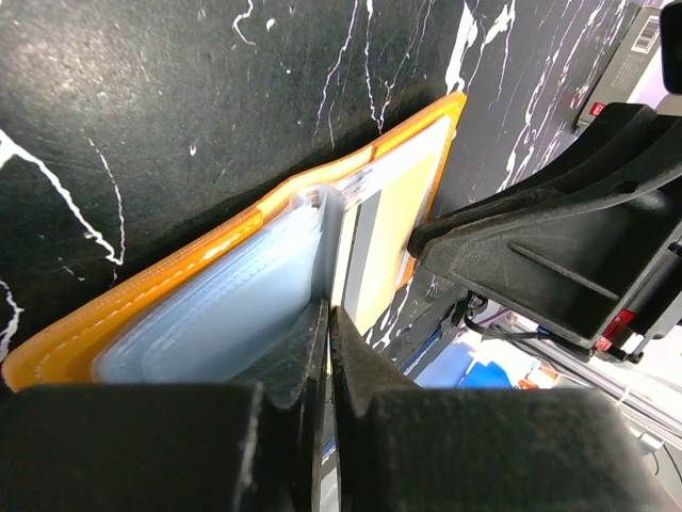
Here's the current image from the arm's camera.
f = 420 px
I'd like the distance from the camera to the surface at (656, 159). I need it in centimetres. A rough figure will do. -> 16 cm.
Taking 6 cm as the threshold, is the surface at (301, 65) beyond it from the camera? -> Yes.
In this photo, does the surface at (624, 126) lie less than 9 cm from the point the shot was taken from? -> No.
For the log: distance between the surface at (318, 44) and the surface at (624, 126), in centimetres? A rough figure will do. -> 16 cm.
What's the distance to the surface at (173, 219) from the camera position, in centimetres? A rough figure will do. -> 9 cm.
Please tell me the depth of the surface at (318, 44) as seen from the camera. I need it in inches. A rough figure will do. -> 4 in.
